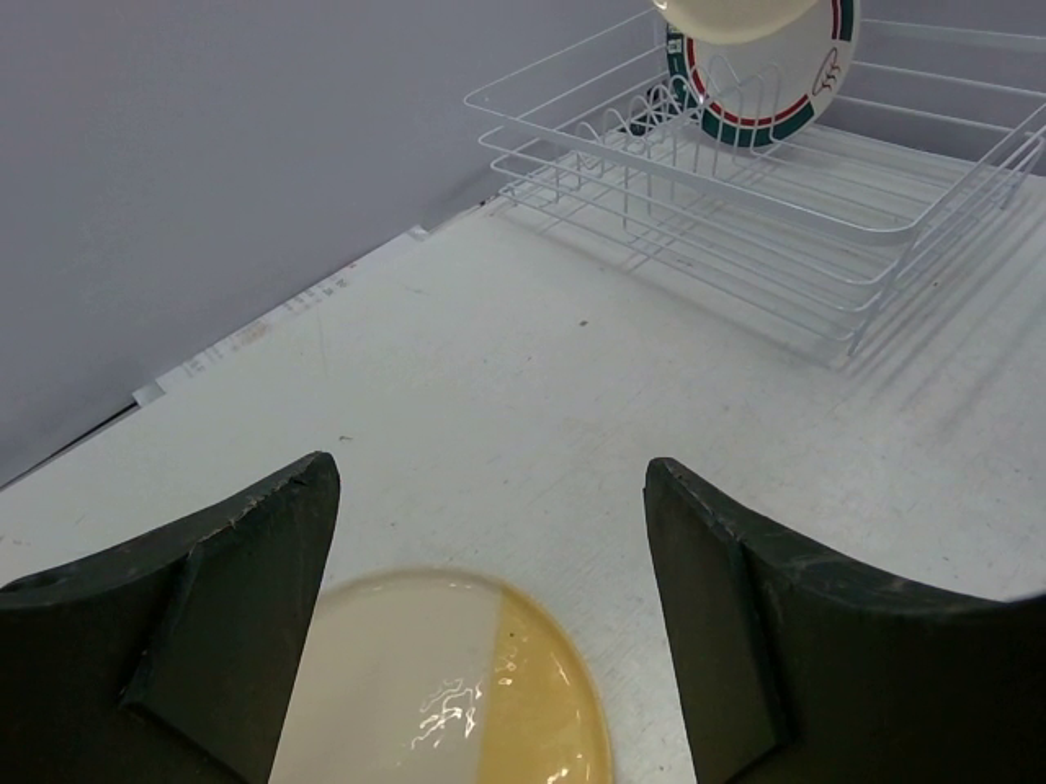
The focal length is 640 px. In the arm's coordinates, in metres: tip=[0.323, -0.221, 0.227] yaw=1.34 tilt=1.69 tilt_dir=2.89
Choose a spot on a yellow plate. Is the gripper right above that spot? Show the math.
Yellow plate: at (437, 678)
Where the gripper would land: (570, 762)
Gap right in the image ~ -0.069 m
Gap up in the image ~ 0.044 m
Image right, in the arm's axes = (cos(yaw), sin(yaw)) = (cos(1.34), sin(1.34)) = (0.229, 0.973)
Image up, in the arm's axes = (-sin(yaw), cos(yaw)) = (-0.973, 0.229)
Move = gap right * image right + gap up * image up = -0.069 * (0.229, 0.973) + 0.044 * (-0.973, 0.229) = (-0.059, -0.057) m
Goal = tip + move = (0.323, -0.221) + (-0.059, -0.057) = (0.264, -0.278) m
Distance to move = sqrt((-0.059)**2 + (-0.057)**2) = 0.082 m
Lined up (within 0.02 m)? 0.082 >= 0.02, so no
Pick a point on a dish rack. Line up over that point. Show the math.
Dish rack: at (819, 224)
Where the gripper would land: (570, 762)
Gap right in the image ~ 0.174 m
Gap up in the image ~ 0.252 m
Image right, in the arm's axes = (cos(yaw), sin(yaw)) = (cos(1.34), sin(1.34)) = (0.229, 0.973)
Image up, in the arm's axes = (-sin(yaw), cos(yaw)) = (-0.973, 0.229)
Move = gap right * image right + gap up * image up = 0.174 * (0.229, 0.973) + 0.252 * (-0.973, 0.229) = (-0.205, 0.227) m
Goal = tip + move = (0.323, -0.221) + (-0.205, 0.227) = (0.118, 0.006) m
Distance to move = sqrt((-0.205)**2 + 0.227**2) = 0.306 m
Lined up to begin with (within 0.02 m)? 0.306 >= 0.02, so no
